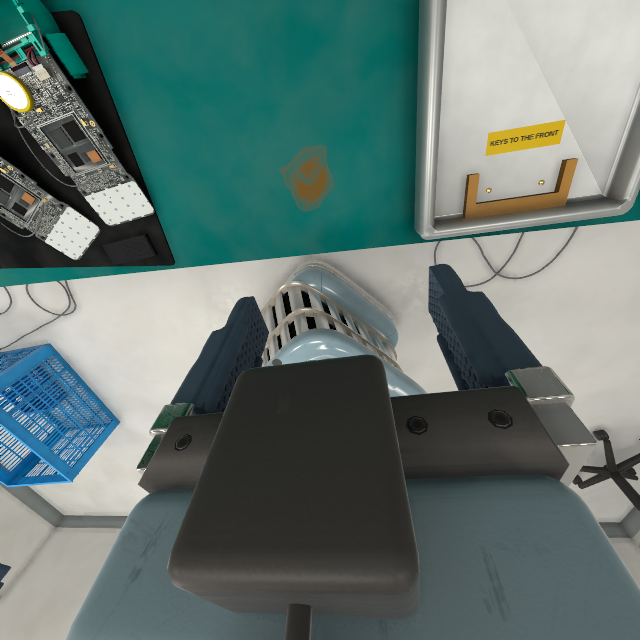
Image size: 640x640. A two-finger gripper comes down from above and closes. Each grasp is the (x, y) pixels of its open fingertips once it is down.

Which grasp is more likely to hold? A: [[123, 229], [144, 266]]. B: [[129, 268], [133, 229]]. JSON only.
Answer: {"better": "A", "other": "slips"}

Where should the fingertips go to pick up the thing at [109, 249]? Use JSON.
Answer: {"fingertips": [[118, 227], [143, 270]]}

